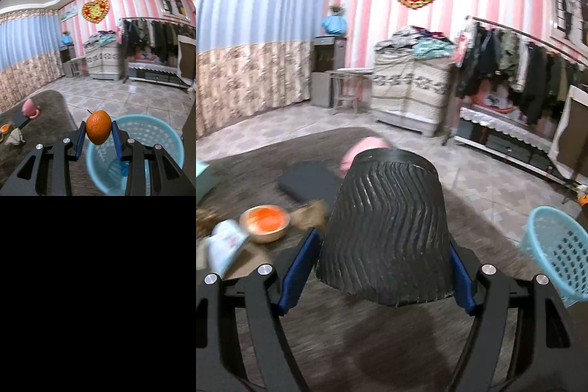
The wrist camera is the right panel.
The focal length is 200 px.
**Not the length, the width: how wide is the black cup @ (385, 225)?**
I'd put it at 6.3 cm.

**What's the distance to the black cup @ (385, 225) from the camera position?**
About 9.0 cm.

